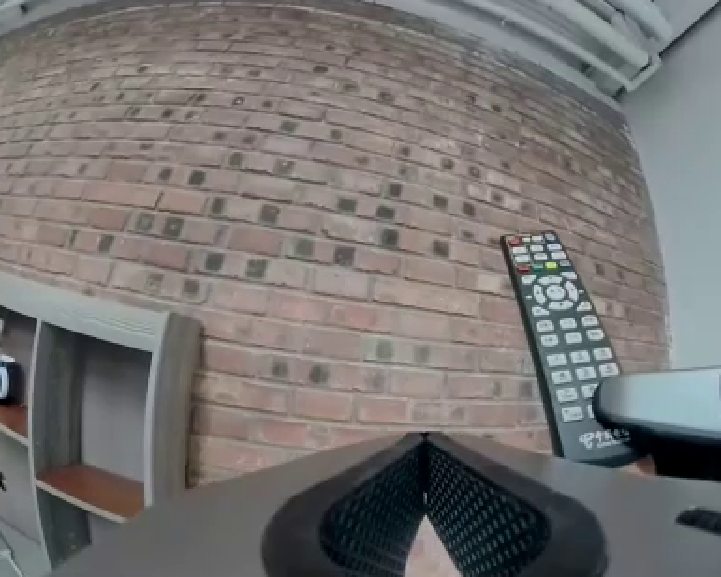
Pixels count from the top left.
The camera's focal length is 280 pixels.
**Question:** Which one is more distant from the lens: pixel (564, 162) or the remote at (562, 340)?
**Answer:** Pixel (564, 162)

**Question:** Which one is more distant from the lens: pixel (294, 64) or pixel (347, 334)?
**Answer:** Pixel (294, 64)

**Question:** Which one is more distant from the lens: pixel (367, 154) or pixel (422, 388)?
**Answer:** Pixel (367, 154)

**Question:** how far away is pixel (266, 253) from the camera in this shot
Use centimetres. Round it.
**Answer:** 55 cm

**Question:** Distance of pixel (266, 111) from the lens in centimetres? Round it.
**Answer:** 62 cm

